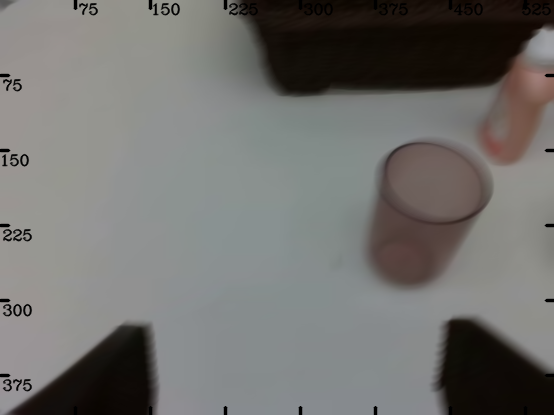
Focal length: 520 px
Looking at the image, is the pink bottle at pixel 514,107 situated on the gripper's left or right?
right
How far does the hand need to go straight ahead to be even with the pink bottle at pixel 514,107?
approximately 330 mm
